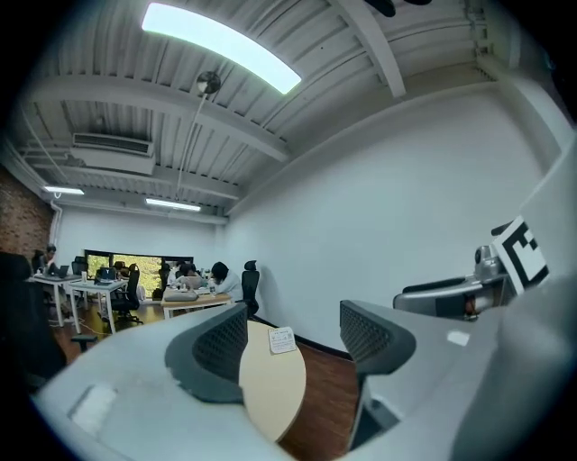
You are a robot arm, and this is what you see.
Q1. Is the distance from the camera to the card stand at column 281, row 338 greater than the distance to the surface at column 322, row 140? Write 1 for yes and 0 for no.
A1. 0

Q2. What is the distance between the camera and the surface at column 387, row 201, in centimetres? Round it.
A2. Approx. 106 cm

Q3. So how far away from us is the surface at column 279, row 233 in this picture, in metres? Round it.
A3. Approx. 2.06 m

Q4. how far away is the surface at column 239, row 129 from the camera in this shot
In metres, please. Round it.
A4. Approx. 1.26 m

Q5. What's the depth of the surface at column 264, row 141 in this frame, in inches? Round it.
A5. Approx. 60 in

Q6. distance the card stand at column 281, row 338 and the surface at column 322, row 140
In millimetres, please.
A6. Approx. 1893 mm

